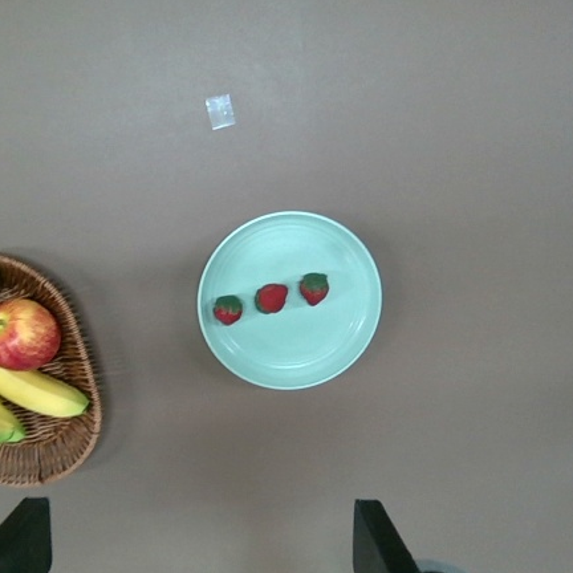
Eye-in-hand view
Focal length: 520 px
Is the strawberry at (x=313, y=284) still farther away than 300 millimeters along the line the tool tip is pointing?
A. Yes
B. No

A

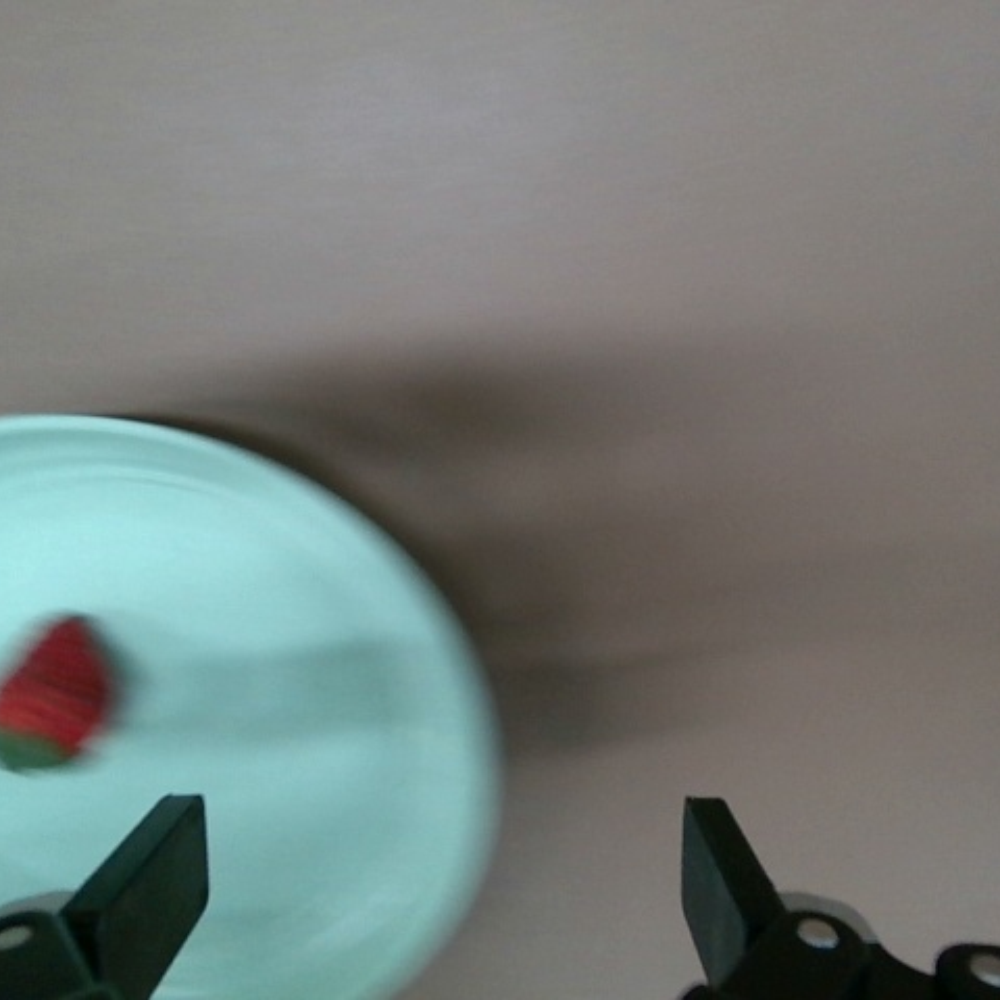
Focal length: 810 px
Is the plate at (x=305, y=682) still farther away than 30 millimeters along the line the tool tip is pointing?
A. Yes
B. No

A

